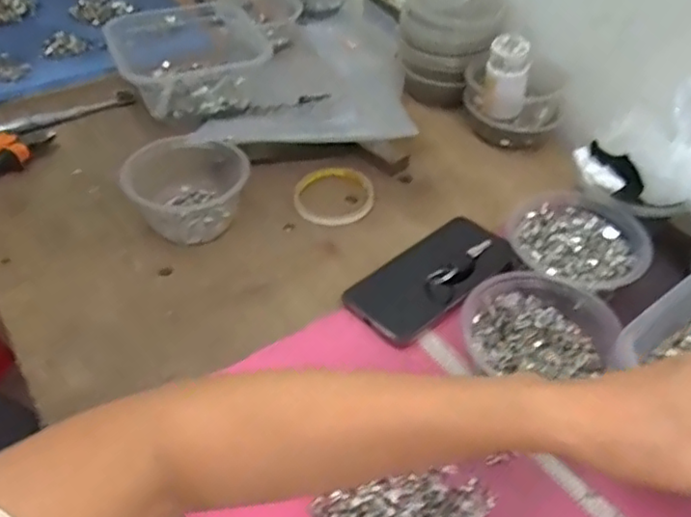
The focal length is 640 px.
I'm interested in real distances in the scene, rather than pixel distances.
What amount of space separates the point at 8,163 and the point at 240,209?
25.3 cm

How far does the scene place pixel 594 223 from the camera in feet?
1.81

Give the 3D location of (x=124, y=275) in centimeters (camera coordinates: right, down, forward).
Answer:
(-19.8, 1.5, 56.9)

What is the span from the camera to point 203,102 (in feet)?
2.44

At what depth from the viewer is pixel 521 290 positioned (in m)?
0.50

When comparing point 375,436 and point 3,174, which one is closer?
point 375,436

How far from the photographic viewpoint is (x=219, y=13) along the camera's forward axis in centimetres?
81.6

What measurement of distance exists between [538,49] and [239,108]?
0.36m

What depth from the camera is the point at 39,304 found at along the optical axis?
54.6 cm

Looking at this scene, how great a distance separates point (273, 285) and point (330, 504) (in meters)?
0.22

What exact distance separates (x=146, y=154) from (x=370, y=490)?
1.234 feet

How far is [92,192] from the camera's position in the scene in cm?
65.7

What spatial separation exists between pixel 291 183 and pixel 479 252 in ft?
0.70

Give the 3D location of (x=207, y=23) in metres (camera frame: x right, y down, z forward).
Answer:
(-0.176, -0.298, 0.807)

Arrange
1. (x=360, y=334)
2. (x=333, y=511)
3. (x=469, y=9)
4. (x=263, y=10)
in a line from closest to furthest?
(x=333, y=511)
(x=360, y=334)
(x=469, y=9)
(x=263, y=10)

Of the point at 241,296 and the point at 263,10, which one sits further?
the point at 263,10

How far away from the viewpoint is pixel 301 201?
0.66 m

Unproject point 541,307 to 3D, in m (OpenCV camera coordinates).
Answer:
(0.156, 0.039, 0.504)

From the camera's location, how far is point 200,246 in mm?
606

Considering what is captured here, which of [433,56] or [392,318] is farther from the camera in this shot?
[433,56]

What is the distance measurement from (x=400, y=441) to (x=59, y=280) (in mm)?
384

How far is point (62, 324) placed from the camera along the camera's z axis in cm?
53.3

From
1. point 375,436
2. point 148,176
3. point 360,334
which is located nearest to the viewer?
point 375,436
